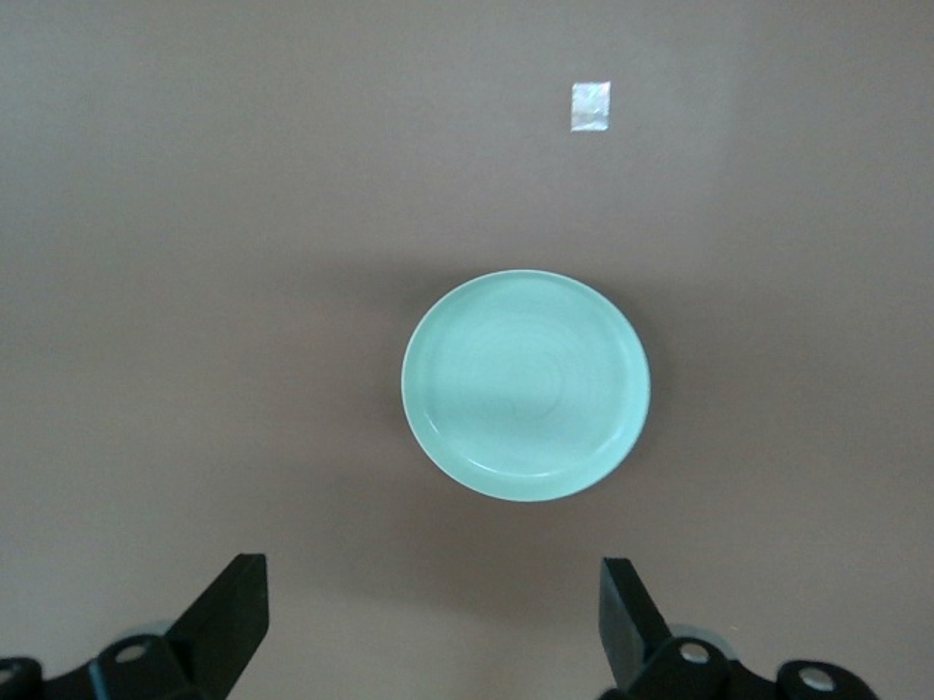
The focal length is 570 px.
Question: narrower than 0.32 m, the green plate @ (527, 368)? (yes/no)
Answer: yes

